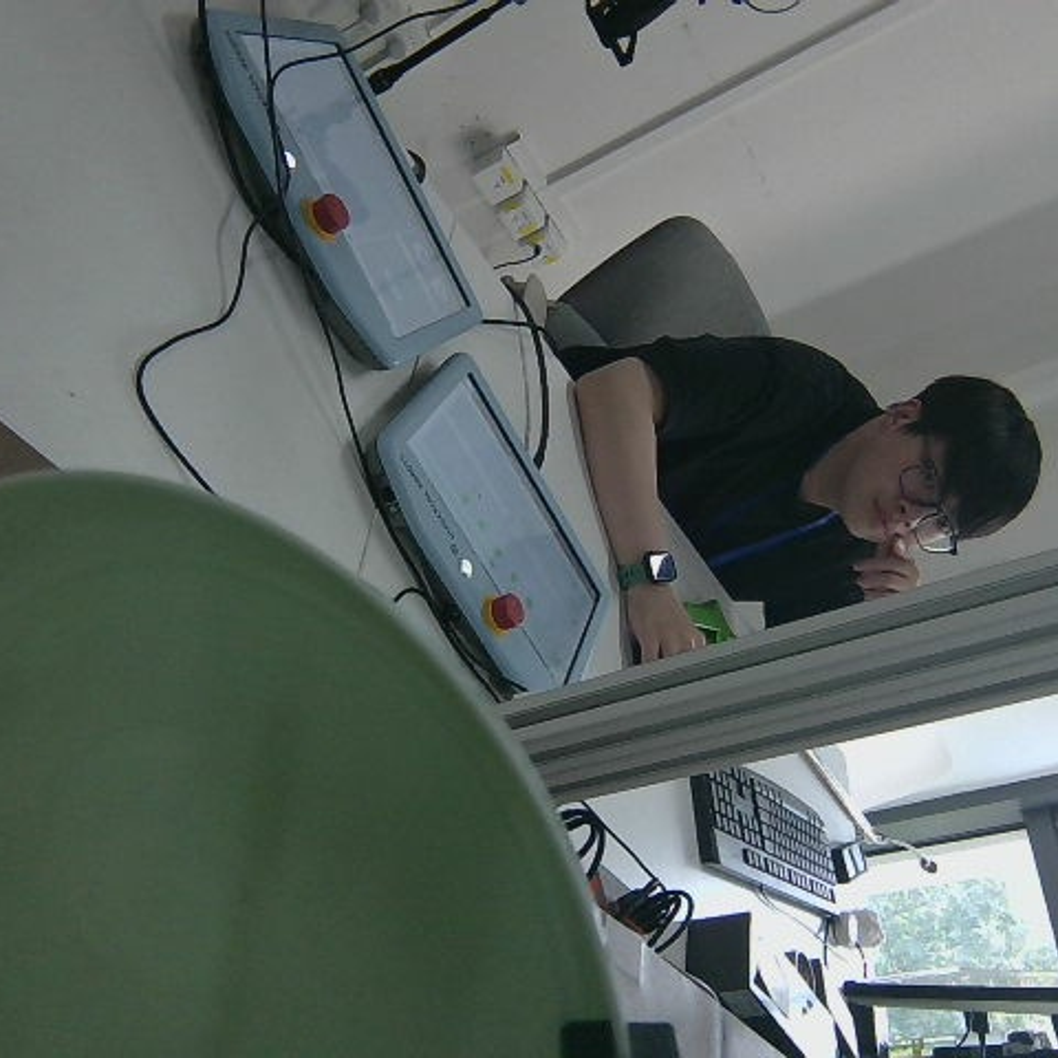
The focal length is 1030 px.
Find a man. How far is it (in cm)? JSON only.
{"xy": [807, 490], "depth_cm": 141.3}
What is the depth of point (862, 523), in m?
1.33
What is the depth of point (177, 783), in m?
0.22
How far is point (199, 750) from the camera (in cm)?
21.8
